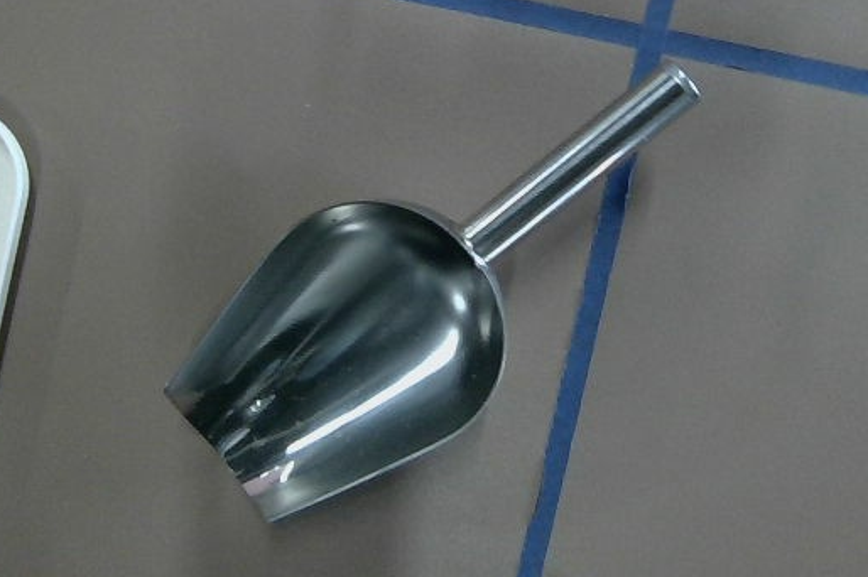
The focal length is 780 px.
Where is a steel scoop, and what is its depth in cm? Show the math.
Pixel: (353, 353)
Opposite edges: (219, 456), (689, 79)
Size in the image = √((689 − 219)² + (456 − 79)²) = 603 px
Physical size ≈ 23.0 cm
Distance = focal length × physical size ÷ size in the image = 780 × 23.0 ÷ 603 = 29.8 cm
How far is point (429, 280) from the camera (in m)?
0.290
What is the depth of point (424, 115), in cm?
32.3
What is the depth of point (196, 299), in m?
0.331
